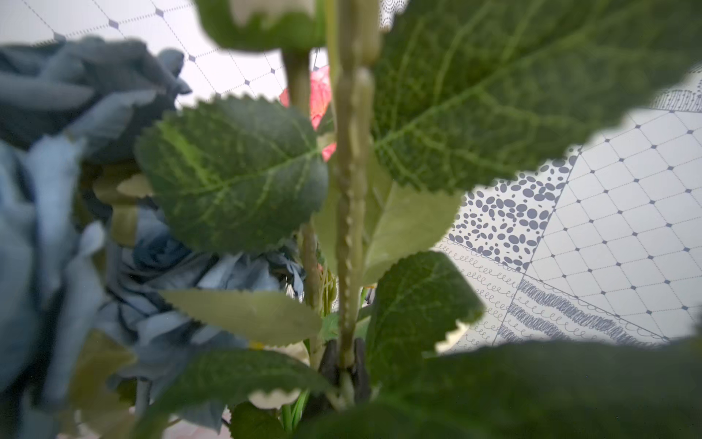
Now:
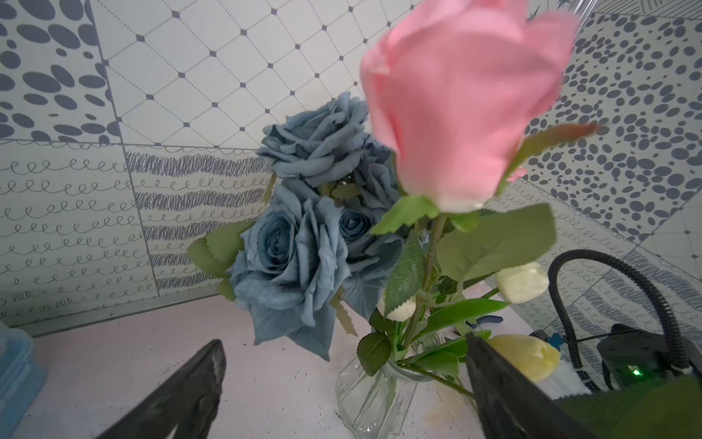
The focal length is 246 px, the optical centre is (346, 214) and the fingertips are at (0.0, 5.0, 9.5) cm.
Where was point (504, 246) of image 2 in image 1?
[395, 197]
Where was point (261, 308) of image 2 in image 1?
out of view
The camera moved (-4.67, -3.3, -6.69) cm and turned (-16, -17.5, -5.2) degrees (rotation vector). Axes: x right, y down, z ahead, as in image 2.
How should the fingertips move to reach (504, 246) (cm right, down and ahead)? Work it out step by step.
Same point in image 1: (395, 197)
Lens distortion: small
With the camera's turn undone = (395, 197) rotated by (16, 17.5, 5.2) degrees = (493, 127)
Shift in y = 127 - 246 = -119 px
Pixels from centre = 127 - 214 = -87 px
Depth = (focal length * move down - pixels from centre * move ahead) / shift = (246 * (-3.3) - (-87) * (-6.69)) / (-119) = (-811.8 - 582.03) / (-119) = -1393.83 / (-119) = 11.7 cm
Right of the camera = (x - centre x) * depth / focal length = (504 - 346) * 11.7 / 246 = 7.5 cm
Down from the camera = (y - centre y) * depth / focal length = (246 - 214) * 11.7 / 246 = 1.5 cm
From the fingertips = (right, down, depth) - fingertips = (7.5, 1.5, 11.7) - (0.0, 5.0, 9.5) = (7.5, -3.5, 2.2) cm
Between the fingers? no
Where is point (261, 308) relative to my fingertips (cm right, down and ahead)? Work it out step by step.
Same point in image 1: out of view, so can't triangulate
Depth by eye ≈ 13.0 cm
Right of the camera ≈ -4.5 cm
Down from the camera ≈ 4.7 cm
From the fingertips = (right, down, depth) - fingertips = (-4.5, 4.7, 13.0) - (0.0, 5.0, 9.5) = (-4.5, -0.3, 3.5) cm
Between the fingers? no
